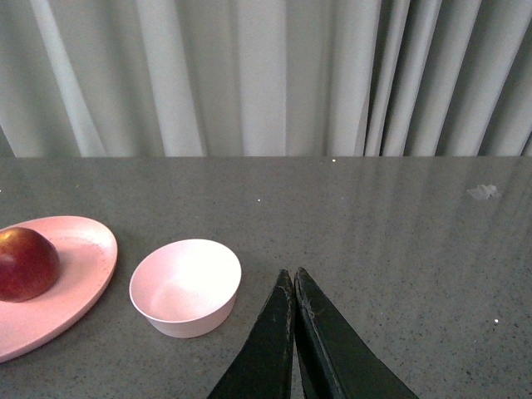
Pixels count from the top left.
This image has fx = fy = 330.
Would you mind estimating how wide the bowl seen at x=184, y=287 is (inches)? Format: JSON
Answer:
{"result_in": 4.8}
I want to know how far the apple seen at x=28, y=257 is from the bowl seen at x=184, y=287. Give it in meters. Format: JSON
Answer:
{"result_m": 0.176}
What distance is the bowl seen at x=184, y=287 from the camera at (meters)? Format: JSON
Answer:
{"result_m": 0.403}
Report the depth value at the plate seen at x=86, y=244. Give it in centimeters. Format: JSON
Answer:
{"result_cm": 47.0}
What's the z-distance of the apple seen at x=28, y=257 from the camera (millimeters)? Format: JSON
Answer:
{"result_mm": 370}
